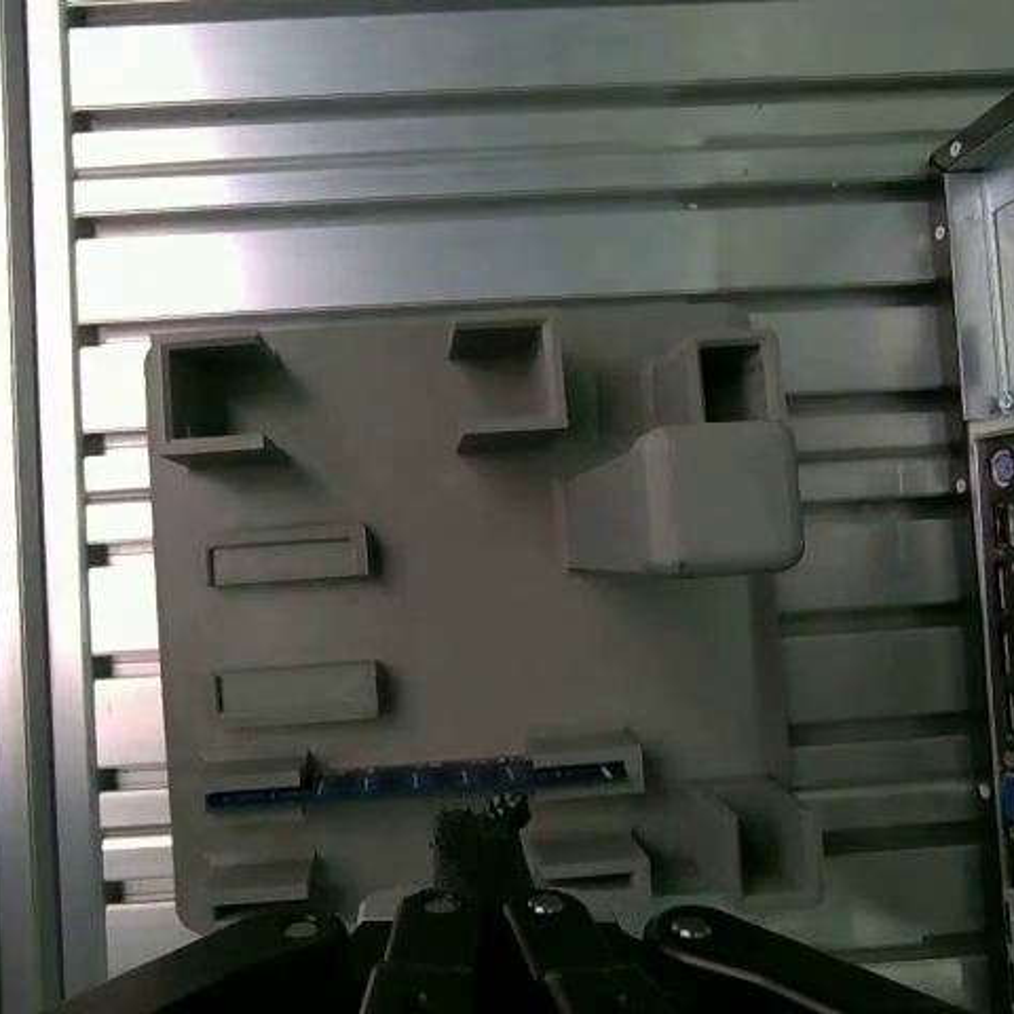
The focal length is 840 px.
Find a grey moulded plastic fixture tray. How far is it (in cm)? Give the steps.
Position in the image: (423, 518)
Endpoints: (162, 635), (770, 601)
Apparent span = √((770 - 162)² + (635 - 601)²) = 609 px
True span ≈ 21.4 cm
Distance from the camera = focal length · true span / apparent span = 840 · 21.4 / 609 = 29.5 cm
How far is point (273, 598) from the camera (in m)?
0.291
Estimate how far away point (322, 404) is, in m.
0.294
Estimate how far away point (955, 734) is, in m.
0.302
